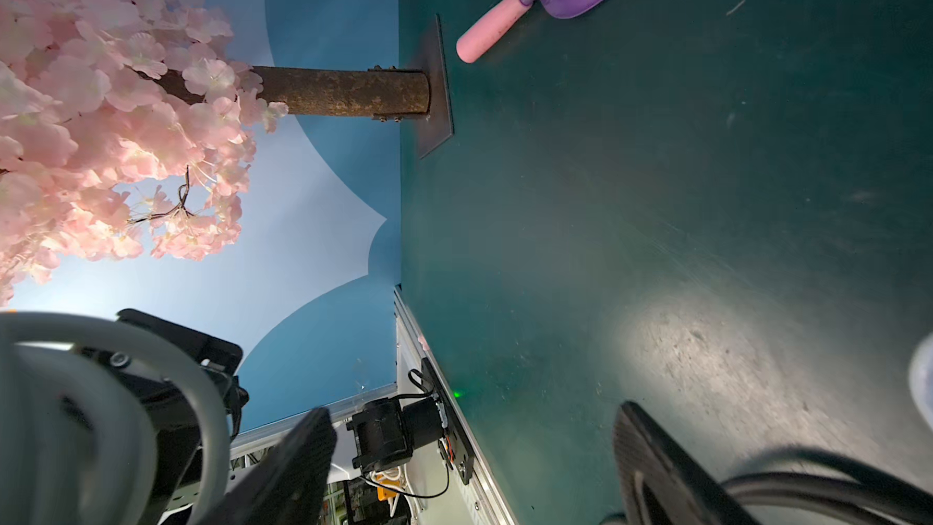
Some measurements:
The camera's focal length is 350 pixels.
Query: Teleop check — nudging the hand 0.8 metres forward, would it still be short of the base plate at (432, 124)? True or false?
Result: false
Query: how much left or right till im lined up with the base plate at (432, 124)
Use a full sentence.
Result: The side-to-side move that centers the gripper on the base plate at (432, 124) is 5.6 centimetres to the left.
